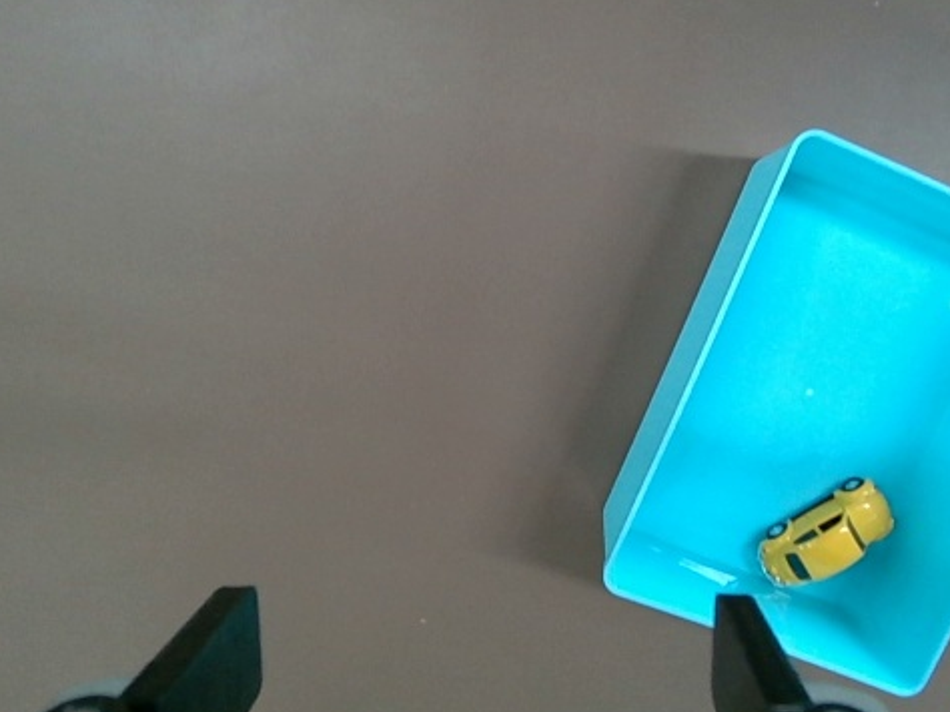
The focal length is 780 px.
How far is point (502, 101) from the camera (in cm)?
55.2
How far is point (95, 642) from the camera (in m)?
0.603
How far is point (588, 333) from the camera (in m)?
0.580
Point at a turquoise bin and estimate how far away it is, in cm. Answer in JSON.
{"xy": [888, 329], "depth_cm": 58.5}
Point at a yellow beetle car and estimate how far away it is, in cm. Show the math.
Position in the image: (816, 544)
Endpoints: (765, 574), (886, 499)
Size in the image = sqrt((886 - 765)^2 + (574 - 499)^2) = 142 px
Actual size: about 10.7 cm
Depth = focal length * actual size / size in the image = 780 * 10.7 / 142 = 58.8 cm
